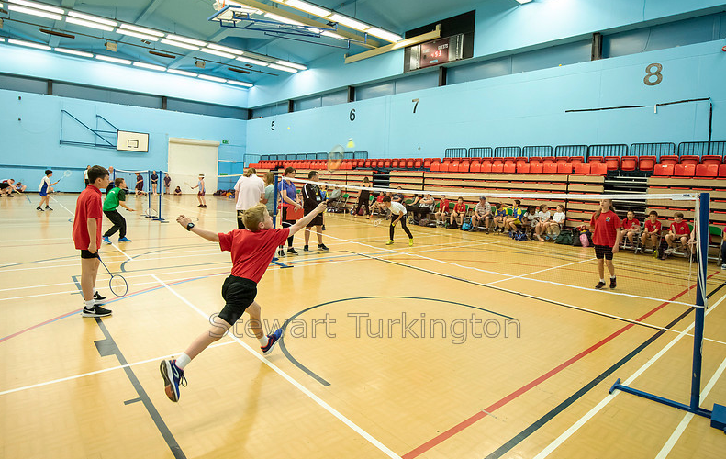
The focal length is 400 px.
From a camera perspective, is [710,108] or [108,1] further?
[108,1]

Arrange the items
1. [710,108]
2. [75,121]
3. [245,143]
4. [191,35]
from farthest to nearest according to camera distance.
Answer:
1. [245,143]
2. [75,121]
3. [191,35]
4. [710,108]

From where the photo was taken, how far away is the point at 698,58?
14364 mm

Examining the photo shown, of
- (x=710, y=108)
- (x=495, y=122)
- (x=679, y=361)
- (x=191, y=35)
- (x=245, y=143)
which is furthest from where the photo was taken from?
(x=245, y=143)

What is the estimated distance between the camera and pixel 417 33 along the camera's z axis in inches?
927

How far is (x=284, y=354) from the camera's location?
4.75 metres

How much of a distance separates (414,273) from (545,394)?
17.7 ft

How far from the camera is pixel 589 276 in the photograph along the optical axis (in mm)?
9676

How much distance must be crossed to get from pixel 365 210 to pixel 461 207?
6157 mm

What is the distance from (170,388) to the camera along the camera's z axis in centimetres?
335

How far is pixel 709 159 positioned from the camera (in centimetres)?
1359

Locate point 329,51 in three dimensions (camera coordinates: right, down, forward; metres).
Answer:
(-2.41, -13.03, 29.79)

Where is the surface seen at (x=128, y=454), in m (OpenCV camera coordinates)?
(-1.70, 1.64, 2.93)

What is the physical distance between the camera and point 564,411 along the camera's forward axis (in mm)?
3723

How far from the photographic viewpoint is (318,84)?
104 ft

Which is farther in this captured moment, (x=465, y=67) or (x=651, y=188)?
(x=465, y=67)

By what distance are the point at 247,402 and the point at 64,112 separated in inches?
1430

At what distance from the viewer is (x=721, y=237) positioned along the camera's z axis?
1269cm

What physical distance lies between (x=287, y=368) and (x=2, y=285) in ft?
19.9

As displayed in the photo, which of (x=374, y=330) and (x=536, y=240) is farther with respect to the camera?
(x=536, y=240)

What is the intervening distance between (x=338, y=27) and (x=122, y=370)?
25015 millimetres

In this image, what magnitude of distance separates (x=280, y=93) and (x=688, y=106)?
29502 millimetres

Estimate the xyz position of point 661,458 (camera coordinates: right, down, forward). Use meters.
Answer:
(2.32, 1.78, 3.13)
